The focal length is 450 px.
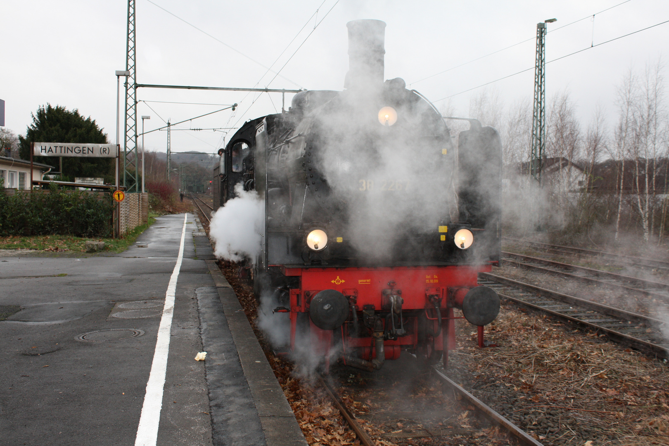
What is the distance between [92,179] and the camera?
2500cm

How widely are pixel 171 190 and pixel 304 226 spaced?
38.2m

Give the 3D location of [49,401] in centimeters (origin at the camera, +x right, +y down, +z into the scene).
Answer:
(-218, 137, 346)

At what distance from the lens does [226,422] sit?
3.19 m

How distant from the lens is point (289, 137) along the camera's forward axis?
5254 mm

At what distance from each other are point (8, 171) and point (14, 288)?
17751 mm

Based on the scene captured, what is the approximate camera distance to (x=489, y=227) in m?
4.48

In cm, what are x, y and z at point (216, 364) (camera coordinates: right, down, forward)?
(-112, 134, 429)

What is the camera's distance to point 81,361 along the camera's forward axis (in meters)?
4.30

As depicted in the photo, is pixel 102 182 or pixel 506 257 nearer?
pixel 506 257

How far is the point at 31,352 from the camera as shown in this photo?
455 cm

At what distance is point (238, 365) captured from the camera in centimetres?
428

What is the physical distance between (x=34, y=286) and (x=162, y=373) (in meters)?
5.25

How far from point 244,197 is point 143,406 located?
4146 millimetres

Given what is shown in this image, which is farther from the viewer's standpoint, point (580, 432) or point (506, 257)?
point (506, 257)

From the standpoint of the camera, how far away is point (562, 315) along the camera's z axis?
6266 mm

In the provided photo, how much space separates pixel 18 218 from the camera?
1435 centimetres

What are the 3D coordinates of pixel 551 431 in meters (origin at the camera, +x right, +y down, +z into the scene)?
(1.65, 1.59, 3.44)

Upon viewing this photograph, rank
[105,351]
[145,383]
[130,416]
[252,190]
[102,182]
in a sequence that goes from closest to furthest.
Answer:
[130,416]
[145,383]
[105,351]
[252,190]
[102,182]

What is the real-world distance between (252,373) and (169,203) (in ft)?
120

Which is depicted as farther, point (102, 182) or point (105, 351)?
point (102, 182)

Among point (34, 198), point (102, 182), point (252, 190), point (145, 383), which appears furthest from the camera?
point (102, 182)

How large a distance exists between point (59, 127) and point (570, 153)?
2875cm
